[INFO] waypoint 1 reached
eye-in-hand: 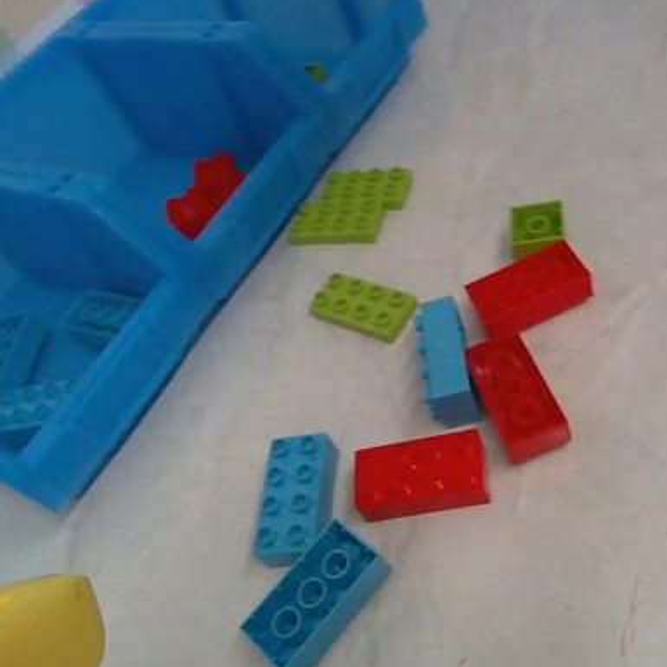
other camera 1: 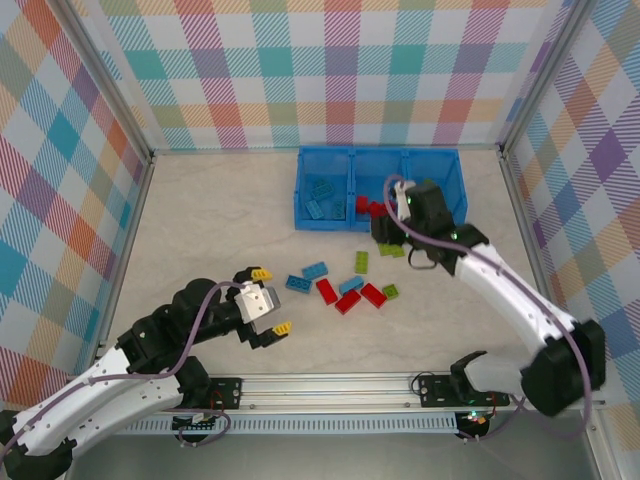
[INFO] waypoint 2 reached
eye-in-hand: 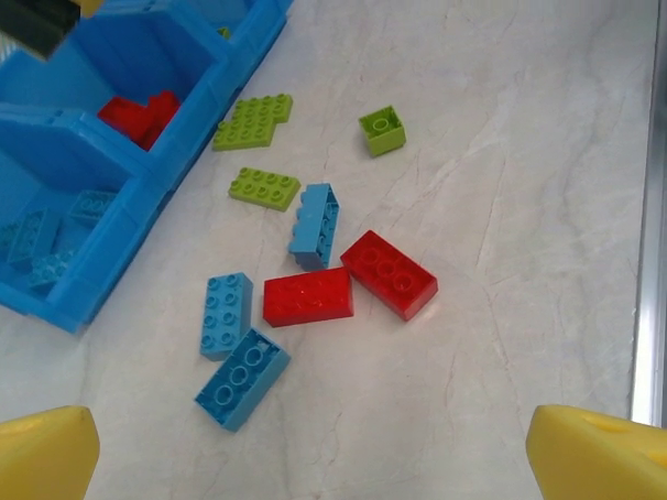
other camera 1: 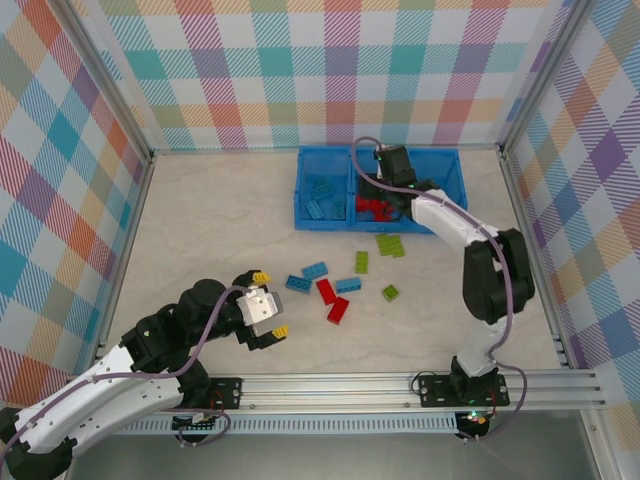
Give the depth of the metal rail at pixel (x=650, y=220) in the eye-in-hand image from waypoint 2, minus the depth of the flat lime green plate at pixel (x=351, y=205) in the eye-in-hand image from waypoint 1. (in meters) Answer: -0.188 meters
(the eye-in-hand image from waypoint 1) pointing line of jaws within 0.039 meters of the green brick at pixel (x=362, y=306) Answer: no
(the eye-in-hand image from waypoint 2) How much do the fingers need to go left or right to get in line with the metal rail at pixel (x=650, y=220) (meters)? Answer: 0.226 meters to the right
